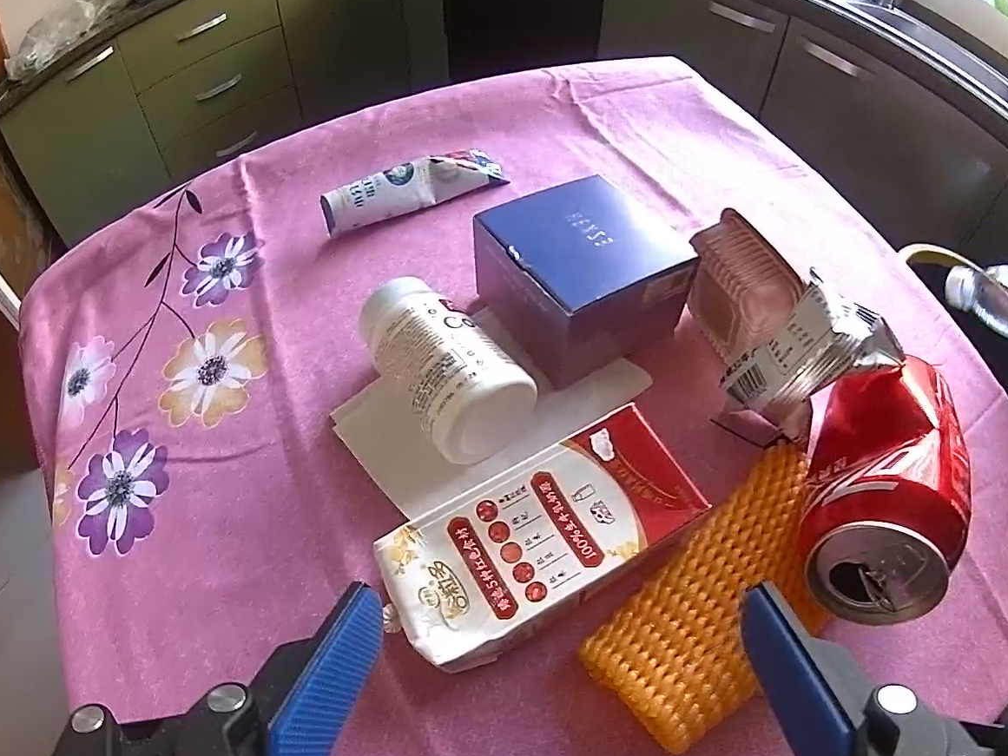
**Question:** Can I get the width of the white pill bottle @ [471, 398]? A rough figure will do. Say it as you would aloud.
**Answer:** four centimetres

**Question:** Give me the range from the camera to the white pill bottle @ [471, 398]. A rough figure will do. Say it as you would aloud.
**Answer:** nineteen centimetres

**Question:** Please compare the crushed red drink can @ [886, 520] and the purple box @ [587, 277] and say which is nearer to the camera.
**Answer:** the crushed red drink can

